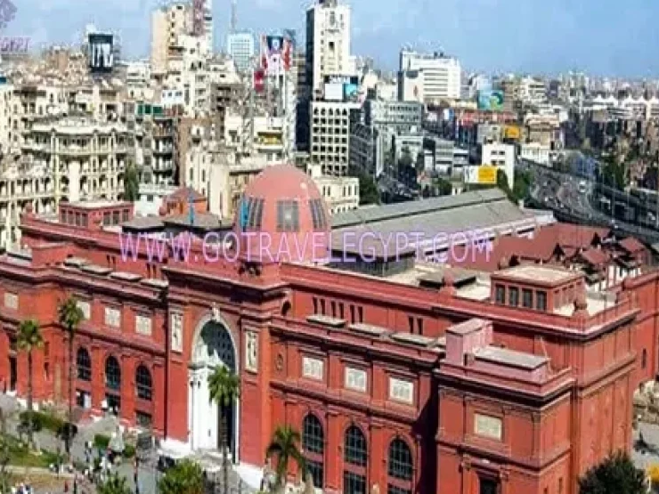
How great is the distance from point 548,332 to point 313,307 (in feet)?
39.8

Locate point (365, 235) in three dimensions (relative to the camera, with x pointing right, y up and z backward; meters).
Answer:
(1.89, 0.61, -65.48)

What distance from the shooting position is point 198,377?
60899mm

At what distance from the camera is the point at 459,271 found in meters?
57.9

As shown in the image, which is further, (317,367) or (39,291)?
(39,291)

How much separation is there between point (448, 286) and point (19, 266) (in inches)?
1059

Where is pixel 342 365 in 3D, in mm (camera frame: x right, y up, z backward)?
(577, -5301, -55831)

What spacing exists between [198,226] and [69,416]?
12929 mm

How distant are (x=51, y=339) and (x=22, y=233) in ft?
28.5

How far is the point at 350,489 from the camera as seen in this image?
185 ft

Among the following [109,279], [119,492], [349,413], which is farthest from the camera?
[109,279]

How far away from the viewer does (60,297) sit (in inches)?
2729

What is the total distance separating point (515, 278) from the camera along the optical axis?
173 ft

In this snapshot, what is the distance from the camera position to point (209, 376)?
59286 millimetres

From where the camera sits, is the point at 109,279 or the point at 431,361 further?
the point at 109,279

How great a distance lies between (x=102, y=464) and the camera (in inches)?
2372

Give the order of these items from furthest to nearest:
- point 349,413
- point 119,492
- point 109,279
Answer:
point 109,279
point 349,413
point 119,492

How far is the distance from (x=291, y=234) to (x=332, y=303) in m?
4.43

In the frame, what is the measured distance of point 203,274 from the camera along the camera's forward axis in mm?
59562

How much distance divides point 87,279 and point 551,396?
2907 centimetres

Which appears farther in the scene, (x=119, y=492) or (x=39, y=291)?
(x=39, y=291)

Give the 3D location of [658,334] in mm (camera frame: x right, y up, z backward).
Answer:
(20446, -5424, -77862)

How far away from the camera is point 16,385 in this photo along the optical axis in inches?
2776
